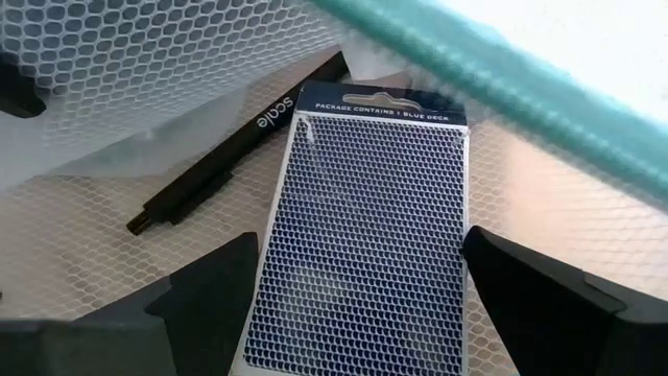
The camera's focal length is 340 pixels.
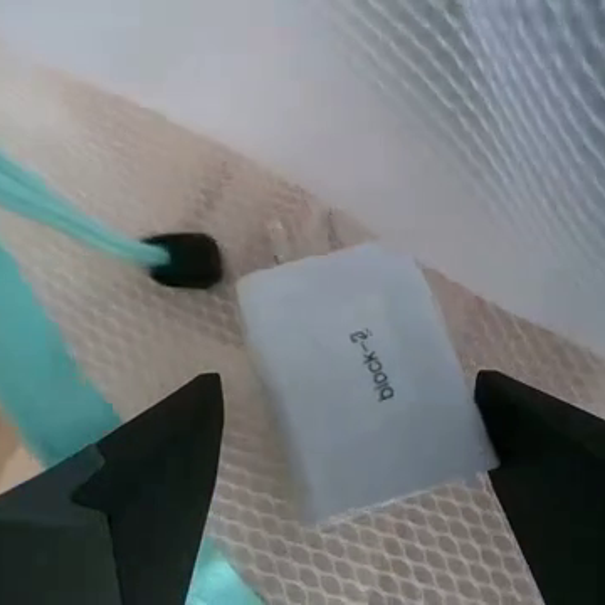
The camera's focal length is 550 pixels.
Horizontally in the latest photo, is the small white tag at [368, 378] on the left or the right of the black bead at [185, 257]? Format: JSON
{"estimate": "right"}
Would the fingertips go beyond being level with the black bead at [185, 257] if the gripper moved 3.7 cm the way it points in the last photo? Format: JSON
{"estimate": true}
